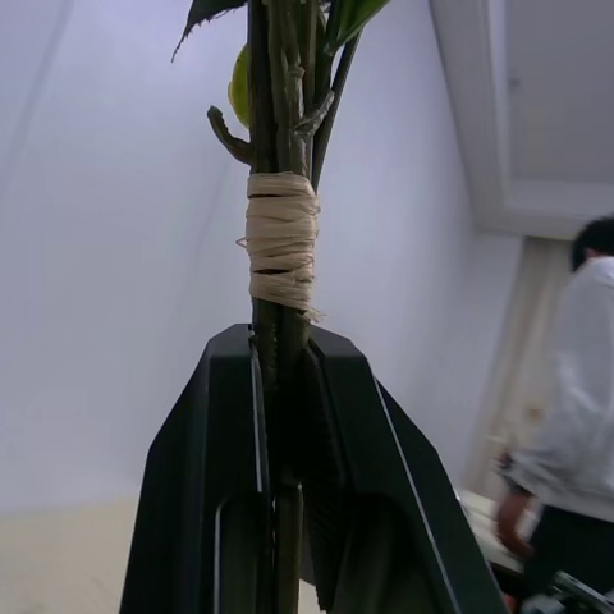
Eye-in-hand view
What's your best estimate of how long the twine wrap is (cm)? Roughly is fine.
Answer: 2 cm
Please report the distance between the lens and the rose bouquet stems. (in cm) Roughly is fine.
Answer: 9 cm
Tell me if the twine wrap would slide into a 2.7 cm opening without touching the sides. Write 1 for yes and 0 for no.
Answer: 1
